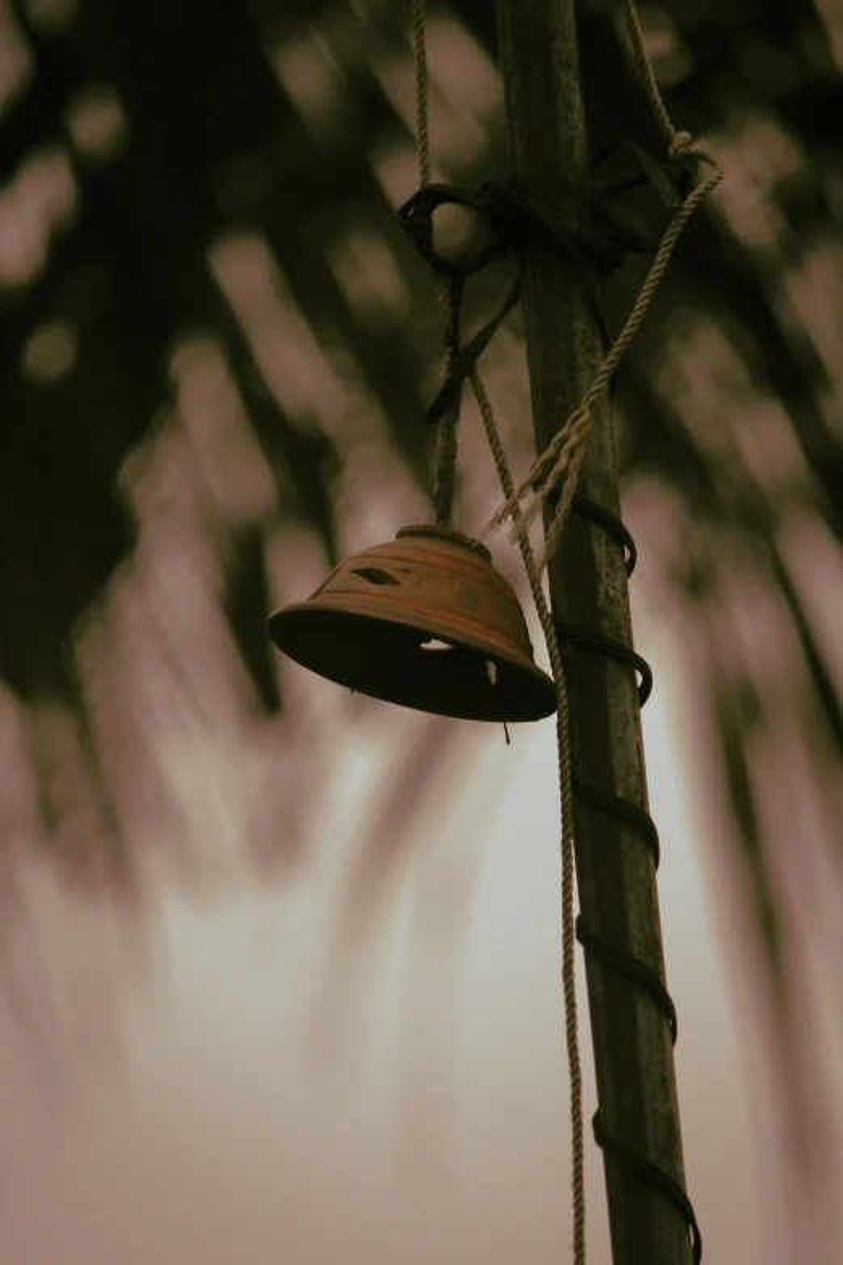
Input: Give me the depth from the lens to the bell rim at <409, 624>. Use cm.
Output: 104.4cm
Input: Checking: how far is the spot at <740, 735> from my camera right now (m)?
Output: 1.354m
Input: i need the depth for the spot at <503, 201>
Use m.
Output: 1.125m
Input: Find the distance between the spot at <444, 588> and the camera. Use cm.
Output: 107.4cm
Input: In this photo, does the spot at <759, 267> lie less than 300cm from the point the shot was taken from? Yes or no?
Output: yes
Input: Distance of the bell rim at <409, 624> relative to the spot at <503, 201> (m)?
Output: 0.240m
